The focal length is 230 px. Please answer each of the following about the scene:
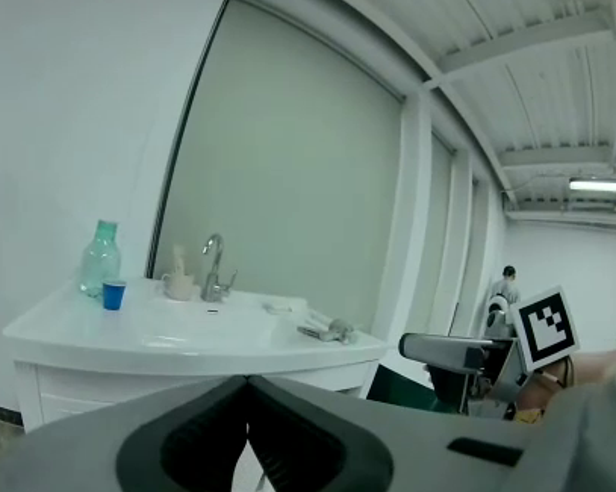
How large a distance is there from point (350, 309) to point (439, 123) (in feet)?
6.73

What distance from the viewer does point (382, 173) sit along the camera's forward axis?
174.0 cm

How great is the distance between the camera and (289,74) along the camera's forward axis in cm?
122.3

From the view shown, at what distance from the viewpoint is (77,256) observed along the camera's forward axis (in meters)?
0.54

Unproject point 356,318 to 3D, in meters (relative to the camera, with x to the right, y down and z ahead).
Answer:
(0.363, 0.517, 1.642)

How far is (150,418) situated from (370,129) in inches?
75.57

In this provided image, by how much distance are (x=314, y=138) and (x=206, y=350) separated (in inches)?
50.63

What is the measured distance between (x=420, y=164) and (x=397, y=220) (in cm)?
48.6

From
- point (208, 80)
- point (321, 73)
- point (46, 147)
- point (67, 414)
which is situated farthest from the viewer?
point (321, 73)

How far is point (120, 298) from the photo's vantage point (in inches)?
18.70

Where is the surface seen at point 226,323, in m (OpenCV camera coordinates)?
(-0.250, 0.245, 0.658)

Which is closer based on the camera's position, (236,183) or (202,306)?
(202,306)

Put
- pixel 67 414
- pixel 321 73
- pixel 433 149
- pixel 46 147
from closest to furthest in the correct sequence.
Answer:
pixel 67 414 → pixel 46 147 → pixel 321 73 → pixel 433 149

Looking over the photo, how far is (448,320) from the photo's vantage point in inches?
90.44

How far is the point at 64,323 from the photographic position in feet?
0.93

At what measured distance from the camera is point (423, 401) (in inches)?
34.47

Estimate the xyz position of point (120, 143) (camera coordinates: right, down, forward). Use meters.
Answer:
(-0.657, -0.404, 0.619)

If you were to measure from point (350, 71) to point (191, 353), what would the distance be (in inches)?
78.54

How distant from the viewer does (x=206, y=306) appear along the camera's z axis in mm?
750

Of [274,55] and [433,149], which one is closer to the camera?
[274,55]

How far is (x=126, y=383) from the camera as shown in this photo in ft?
0.97

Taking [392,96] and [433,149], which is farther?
[433,149]

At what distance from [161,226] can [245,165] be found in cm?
50.5
